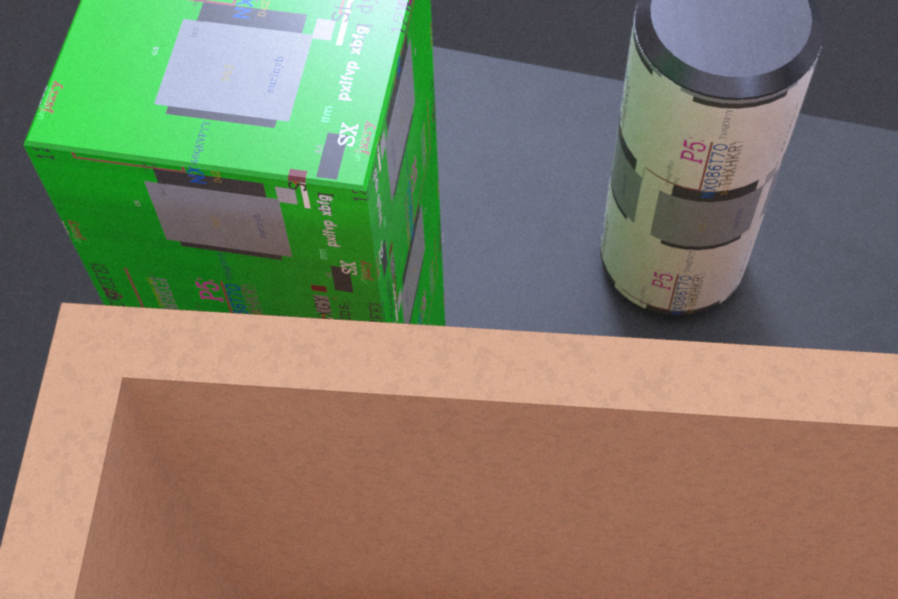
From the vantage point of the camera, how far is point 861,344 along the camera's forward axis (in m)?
0.477

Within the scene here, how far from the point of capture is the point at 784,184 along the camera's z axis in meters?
0.511

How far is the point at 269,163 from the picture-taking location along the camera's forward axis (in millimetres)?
267

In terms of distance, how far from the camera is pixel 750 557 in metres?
0.287

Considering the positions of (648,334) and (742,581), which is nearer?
(742,581)

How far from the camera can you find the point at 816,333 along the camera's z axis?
0.480 meters

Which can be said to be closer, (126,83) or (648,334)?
(126,83)

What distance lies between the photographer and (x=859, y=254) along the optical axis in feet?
1.624

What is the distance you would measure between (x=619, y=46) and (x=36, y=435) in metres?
1.522

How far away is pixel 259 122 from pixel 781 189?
0.289 m

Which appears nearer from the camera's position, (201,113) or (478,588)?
(201,113)

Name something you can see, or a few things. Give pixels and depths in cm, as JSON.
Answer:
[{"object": "box", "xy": [250, 156], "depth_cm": 26.8}]

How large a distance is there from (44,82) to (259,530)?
4.878 feet

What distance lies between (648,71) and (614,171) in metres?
0.066

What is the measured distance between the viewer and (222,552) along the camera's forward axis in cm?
31.3

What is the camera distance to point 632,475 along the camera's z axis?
0.252m

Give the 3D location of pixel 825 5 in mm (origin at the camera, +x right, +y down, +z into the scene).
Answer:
(477, -373, 1710)

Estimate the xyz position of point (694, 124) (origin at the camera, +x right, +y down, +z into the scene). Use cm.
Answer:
(7.0, -5.0, 38.3)
